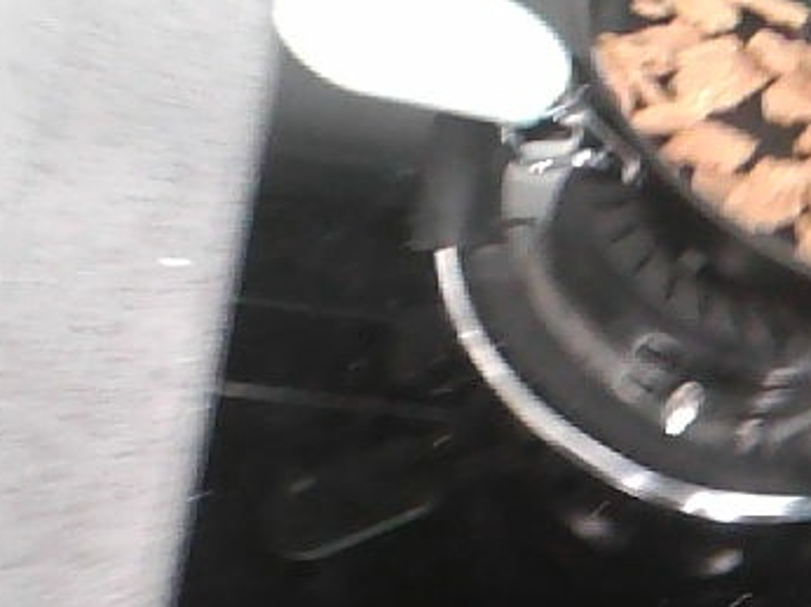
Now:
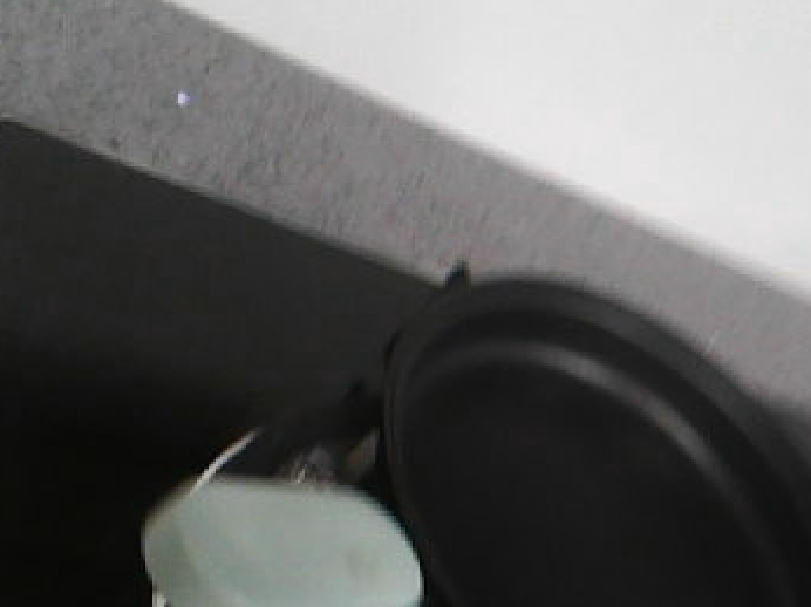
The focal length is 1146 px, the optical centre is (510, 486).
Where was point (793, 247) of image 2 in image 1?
out of view
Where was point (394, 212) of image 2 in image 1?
out of view
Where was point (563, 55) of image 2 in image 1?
out of view
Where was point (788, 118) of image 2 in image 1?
out of view
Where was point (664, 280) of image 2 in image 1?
out of view
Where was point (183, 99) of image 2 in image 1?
out of view
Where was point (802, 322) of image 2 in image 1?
out of view
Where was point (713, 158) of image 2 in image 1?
out of view
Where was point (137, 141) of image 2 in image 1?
out of view
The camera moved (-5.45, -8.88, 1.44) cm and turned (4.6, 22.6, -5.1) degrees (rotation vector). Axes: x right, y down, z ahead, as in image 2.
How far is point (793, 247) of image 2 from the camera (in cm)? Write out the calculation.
Same point in image 1: out of view, so can't triangulate
Depth ≈ 62.2 cm
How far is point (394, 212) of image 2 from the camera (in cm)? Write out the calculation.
Same point in image 1: out of view, so can't triangulate
Depth ≈ 47.3 cm
